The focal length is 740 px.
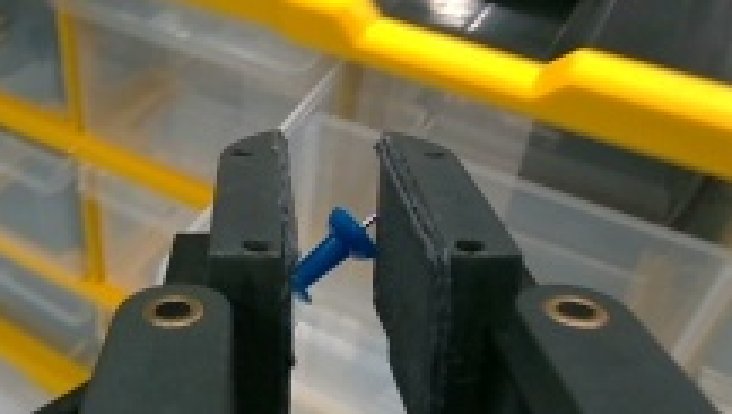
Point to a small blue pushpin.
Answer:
[330,249]

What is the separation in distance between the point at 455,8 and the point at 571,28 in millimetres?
36

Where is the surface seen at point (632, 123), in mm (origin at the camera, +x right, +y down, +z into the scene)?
(67, -22, 198)

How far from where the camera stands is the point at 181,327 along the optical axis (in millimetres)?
67

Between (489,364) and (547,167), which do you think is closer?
(489,364)

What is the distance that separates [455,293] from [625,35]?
16.3 cm

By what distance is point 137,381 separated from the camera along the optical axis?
60 millimetres

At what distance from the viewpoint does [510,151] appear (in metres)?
0.23

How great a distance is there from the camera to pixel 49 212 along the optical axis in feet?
1.17

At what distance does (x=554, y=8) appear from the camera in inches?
9.76

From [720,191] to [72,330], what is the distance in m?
0.35

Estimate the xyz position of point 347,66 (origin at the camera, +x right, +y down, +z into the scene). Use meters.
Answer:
(-0.006, -0.043, 0.226)

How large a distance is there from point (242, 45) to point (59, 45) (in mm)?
104

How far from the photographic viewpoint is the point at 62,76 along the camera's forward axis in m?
0.30

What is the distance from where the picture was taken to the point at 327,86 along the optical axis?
0.22m

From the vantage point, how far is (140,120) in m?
0.29

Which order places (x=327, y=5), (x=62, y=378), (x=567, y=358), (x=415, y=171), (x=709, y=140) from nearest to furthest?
(x=567, y=358) → (x=415, y=171) → (x=709, y=140) → (x=327, y=5) → (x=62, y=378)

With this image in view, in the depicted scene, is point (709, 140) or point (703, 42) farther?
point (703, 42)
